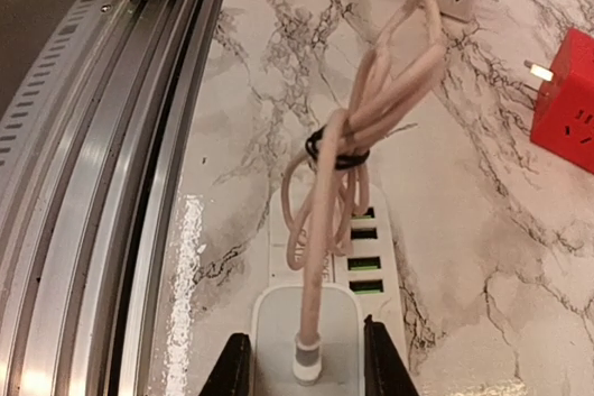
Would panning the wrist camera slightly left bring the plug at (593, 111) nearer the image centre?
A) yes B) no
B)

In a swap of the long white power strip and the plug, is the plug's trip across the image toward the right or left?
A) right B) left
B)

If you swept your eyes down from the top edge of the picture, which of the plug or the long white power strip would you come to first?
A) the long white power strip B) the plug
B)

